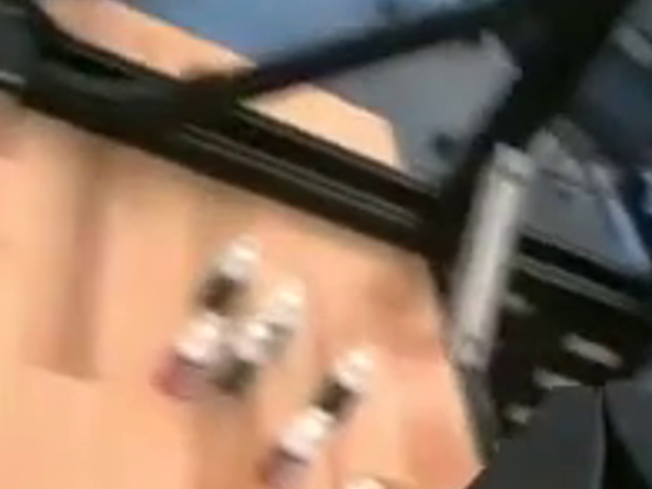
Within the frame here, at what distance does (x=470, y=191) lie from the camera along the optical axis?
2.510 feet

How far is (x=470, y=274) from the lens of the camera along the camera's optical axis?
0.738 meters

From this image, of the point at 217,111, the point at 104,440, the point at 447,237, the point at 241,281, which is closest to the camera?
the point at 104,440

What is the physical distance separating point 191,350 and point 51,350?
65 millimetres

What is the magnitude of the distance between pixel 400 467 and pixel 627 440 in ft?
1.737

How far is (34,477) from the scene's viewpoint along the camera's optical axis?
488mm

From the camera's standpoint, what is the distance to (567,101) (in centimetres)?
71.9

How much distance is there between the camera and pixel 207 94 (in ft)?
2.328

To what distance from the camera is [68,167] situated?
2.190 feet

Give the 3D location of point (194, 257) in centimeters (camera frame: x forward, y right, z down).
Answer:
(66.1, -7.5, 0.8)

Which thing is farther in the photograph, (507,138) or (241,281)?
(507,138)

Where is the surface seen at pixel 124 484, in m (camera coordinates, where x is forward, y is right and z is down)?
(0.509, -0.089, 0.109)

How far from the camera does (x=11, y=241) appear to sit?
23.52 inches

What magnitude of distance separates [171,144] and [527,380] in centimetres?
35.3

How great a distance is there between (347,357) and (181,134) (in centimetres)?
21.1

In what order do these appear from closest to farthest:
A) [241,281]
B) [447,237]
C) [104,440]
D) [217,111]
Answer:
[104,440] → [241,281] → [217,111] → [447,237]

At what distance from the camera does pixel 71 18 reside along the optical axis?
799 millimetres

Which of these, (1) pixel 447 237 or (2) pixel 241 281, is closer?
(2) pixel 241 281

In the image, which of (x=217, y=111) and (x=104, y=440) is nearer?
(x=104, y=440)

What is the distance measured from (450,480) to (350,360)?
95mm

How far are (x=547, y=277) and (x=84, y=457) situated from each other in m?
0.434

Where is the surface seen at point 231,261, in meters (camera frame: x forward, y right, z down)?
(0.625, -0.051, 0.009)

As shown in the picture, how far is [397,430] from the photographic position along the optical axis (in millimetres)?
629
